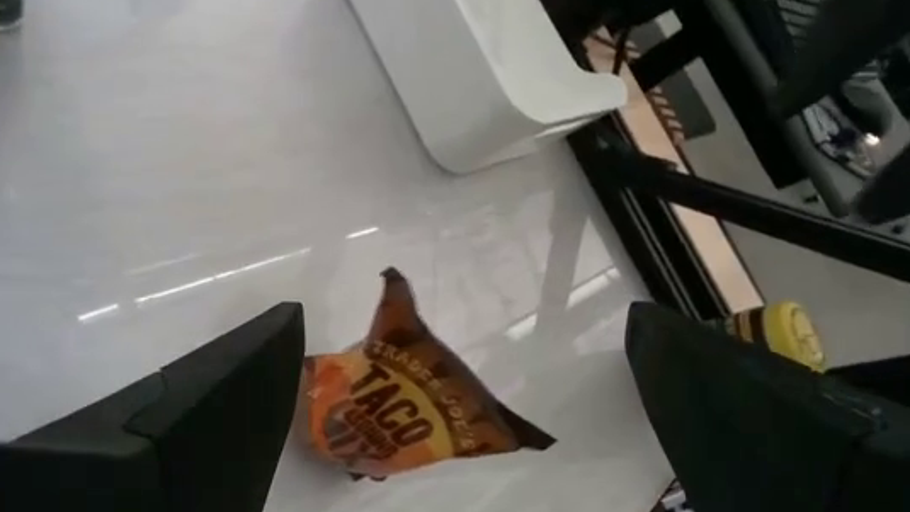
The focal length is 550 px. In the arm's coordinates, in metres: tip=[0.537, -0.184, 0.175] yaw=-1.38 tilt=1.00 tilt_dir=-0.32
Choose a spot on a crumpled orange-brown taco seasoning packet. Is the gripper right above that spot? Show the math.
Crumpled orange-brown taco seasoning packet: at (386, 402)
Where the gripper would land: (199, 420)
Error right in the picture ≈ 0.040 m
Error up in the picture ≈ 0.000 m
Picture right, in the arm's axes = (cos(yaw), sin(yaw)) = (cos(-1.38), sin(-1.38)) = (0.190, -0.982)
Picture up, in the arm's axes = (-sin(yaw), cos(yaw)) = (0.982, 0.190)
Move = error right × picture right + error up × picture up = 0.040 × (0.190, -0.982) + 0.000 × (0.982, 0.190) = (0.008, -0.039) m
New position = tip + move = (0.537, -0.184) + (0.008, -0.039) = (0.545, -0.223) m
Length of the move = √(0.008² + (-0.039)²) = 0.040 m
Lined up (within 0.02 m)? 0.040 ≥ 0.02, so no
